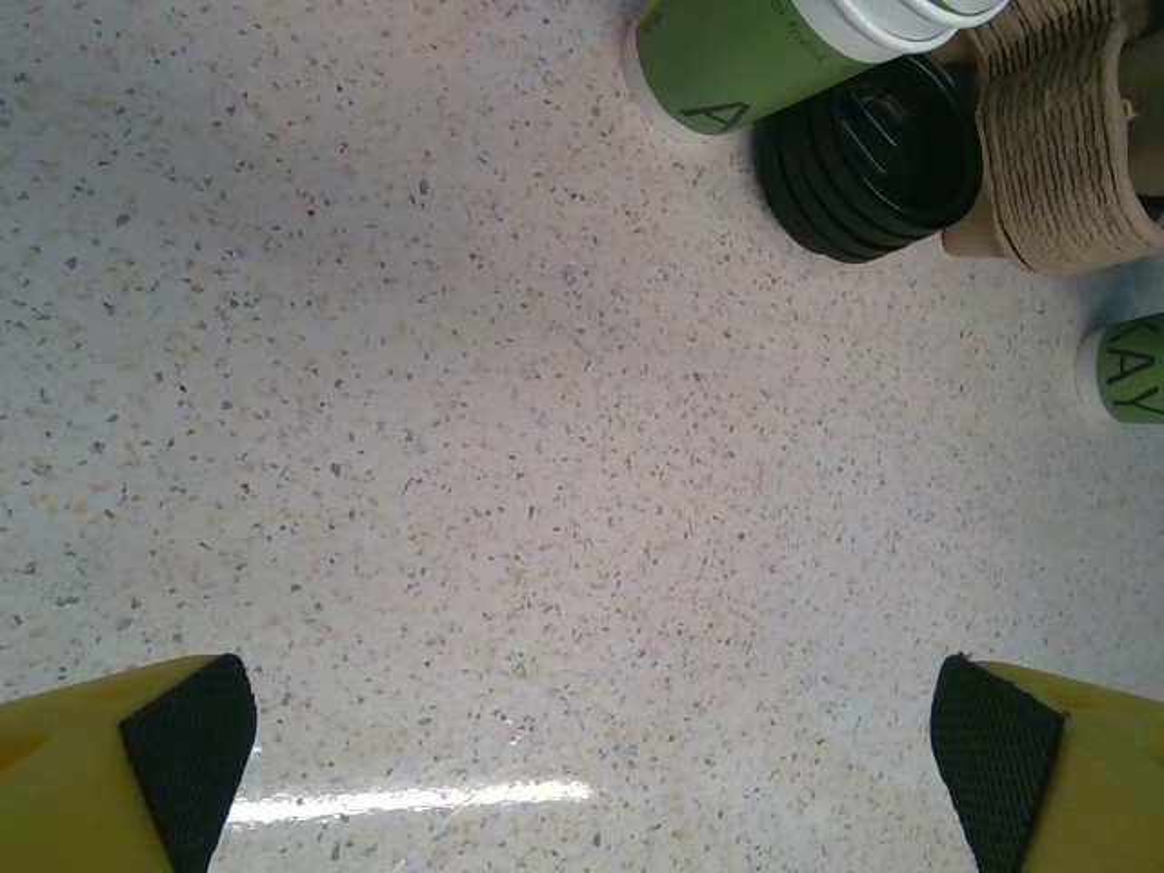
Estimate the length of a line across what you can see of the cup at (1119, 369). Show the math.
Physical size ~ 6.1 cm
Edge pixels: (1119, 324), (1119, 421)
Apparent size = 421 - 324 = 97 px
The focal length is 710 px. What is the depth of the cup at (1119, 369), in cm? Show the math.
Depth = focal length * physical size / apparent size = 710 * 6.1 / 97 = 44.6 cm
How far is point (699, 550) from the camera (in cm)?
30.6
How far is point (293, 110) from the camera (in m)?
0.233
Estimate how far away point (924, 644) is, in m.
0.375
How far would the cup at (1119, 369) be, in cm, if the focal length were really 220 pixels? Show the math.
Depth = focal length * physical size / apparent size = 220 * 6.1 / 97 = 13.8 cm
